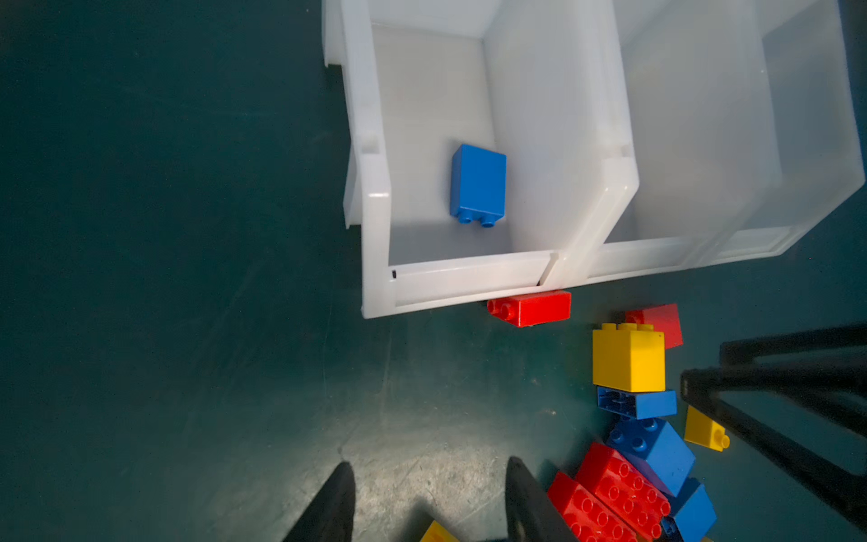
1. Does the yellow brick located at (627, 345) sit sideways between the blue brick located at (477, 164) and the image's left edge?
No.
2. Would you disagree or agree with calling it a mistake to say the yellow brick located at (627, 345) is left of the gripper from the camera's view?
Agree.
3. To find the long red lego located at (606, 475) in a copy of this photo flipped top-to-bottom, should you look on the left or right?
Right.
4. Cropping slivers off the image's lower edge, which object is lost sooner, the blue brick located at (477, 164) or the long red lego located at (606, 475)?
The long red lego.
